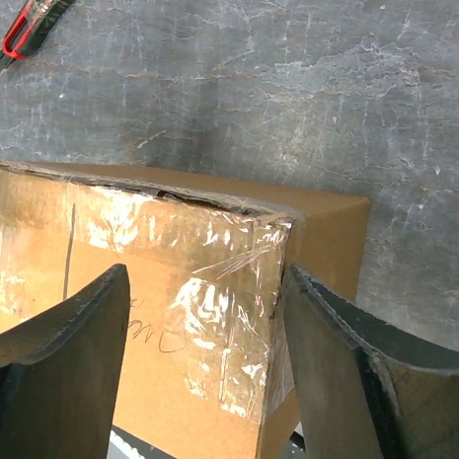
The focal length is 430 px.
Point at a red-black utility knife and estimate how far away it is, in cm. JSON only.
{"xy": [36, 29], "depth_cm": 40.7}
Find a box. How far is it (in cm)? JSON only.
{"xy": [204, 234], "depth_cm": 16.1}
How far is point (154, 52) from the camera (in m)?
0.358
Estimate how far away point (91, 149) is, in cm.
40.4
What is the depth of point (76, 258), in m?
0.200
